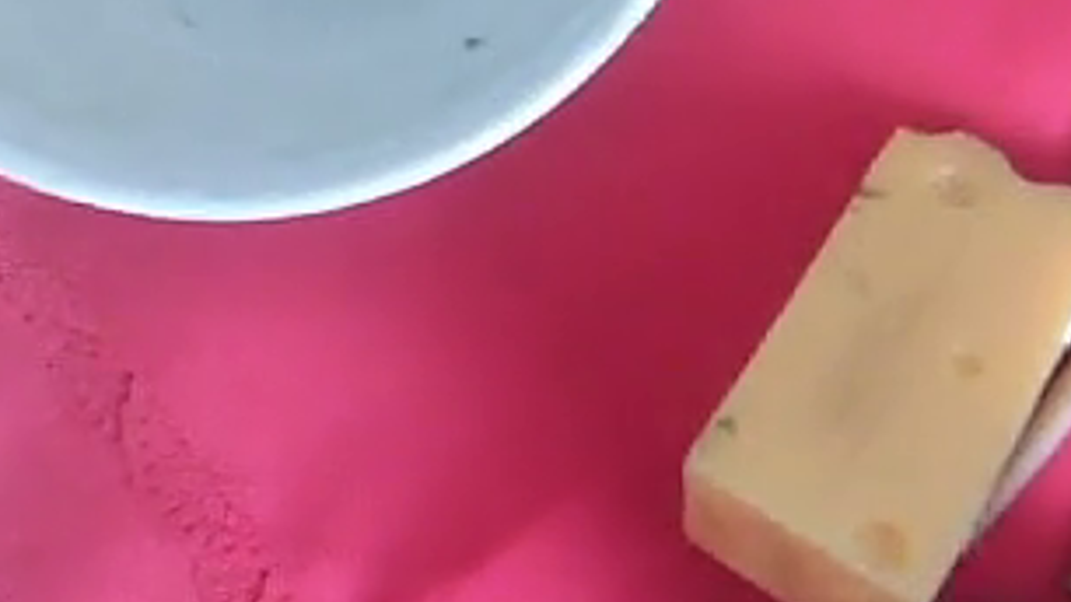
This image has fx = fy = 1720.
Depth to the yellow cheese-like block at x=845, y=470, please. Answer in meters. 0.21
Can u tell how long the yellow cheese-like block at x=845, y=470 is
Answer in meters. 0.07
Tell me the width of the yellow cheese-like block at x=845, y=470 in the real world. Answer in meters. 0.03
